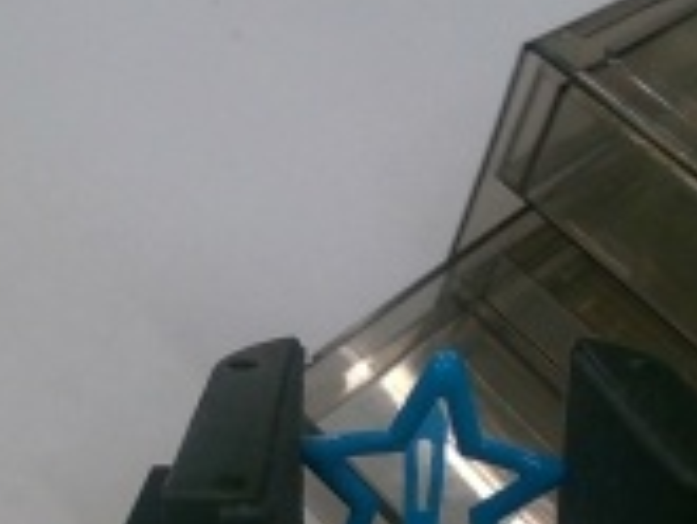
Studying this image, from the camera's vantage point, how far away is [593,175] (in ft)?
0.564

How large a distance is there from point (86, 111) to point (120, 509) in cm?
13.3

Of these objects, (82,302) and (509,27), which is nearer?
(82,302)

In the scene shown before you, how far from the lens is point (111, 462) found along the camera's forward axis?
21.3cm

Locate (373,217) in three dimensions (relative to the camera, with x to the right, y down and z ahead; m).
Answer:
(0.007, -0.013, 0.276)

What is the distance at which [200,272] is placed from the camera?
0.830 feet

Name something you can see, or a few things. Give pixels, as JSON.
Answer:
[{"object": "blue star-shaped clip", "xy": [420, 488]}]

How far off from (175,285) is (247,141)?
0.199 ft

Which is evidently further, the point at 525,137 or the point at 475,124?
the point at 475,124

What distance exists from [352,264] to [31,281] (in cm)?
8.8

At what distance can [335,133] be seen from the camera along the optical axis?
0.972ft

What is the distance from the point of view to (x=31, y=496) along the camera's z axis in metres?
0.205

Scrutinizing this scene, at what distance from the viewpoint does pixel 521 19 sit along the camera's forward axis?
1.150 ft

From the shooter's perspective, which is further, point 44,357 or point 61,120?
point 61,120

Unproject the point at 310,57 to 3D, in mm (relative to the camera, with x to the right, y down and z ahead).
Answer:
(-13, -69, 319)

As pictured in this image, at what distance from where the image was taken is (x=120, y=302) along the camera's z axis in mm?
243

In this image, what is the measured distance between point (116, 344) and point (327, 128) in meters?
0.103

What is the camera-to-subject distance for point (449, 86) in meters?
0.320
